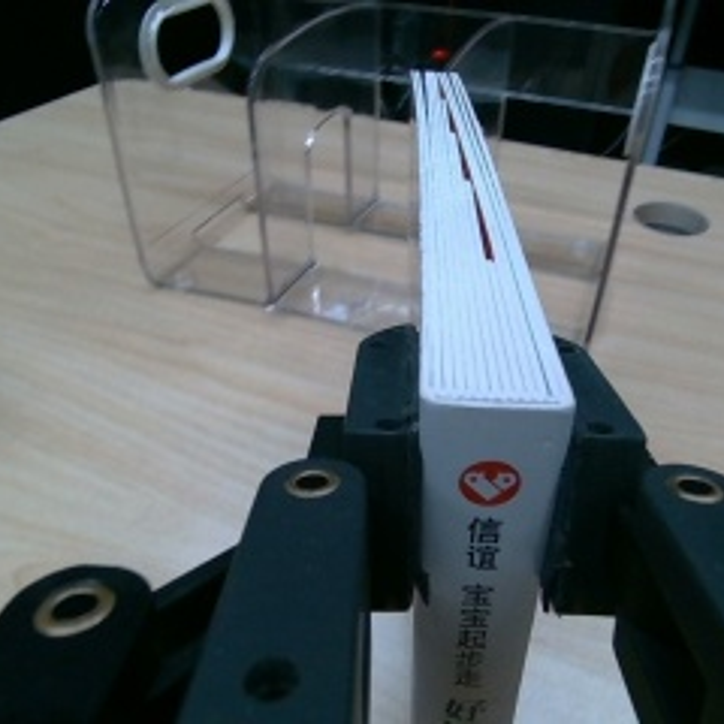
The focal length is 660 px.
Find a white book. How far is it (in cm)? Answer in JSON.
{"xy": [496, 396], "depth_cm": 7.4}
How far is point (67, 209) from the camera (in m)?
0.436
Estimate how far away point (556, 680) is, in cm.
20.0
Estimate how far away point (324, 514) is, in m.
0.067
